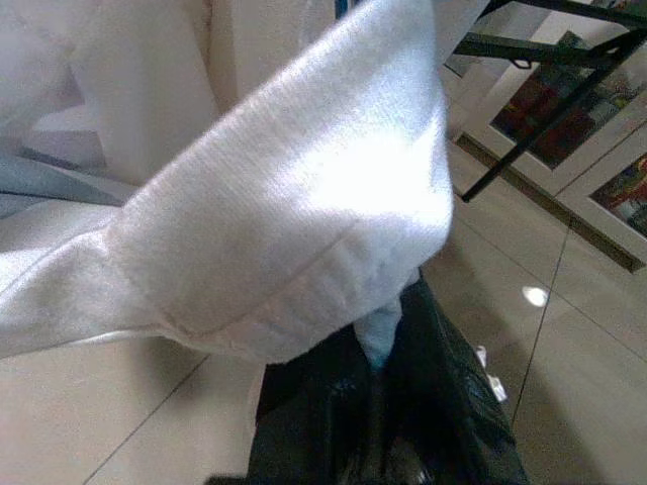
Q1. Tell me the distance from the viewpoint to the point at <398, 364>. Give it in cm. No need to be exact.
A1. About 6 cm from the camera.

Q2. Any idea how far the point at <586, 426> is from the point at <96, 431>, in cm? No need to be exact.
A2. Estimated: 98 cm.

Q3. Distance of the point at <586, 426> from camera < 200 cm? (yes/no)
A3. Yes.

